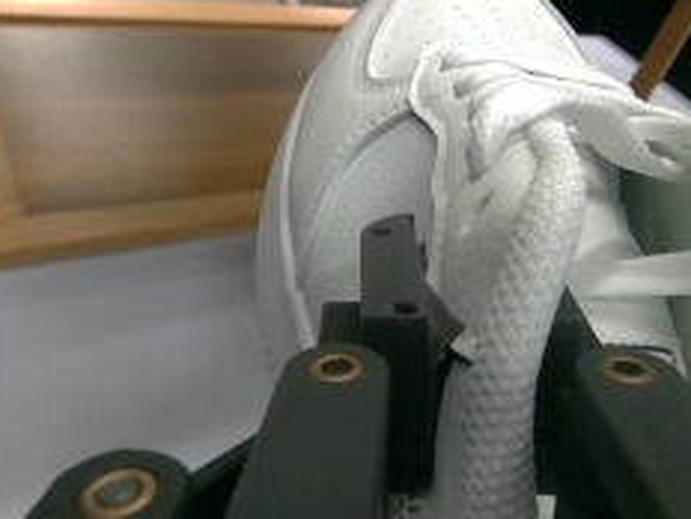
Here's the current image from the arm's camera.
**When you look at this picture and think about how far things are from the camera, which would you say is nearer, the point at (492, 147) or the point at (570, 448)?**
The point at (570, 448)

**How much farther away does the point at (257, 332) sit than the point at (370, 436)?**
23.0cm

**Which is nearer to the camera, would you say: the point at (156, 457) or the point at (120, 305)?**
The point at (156, 457)

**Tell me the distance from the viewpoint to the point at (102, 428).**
24.4cm

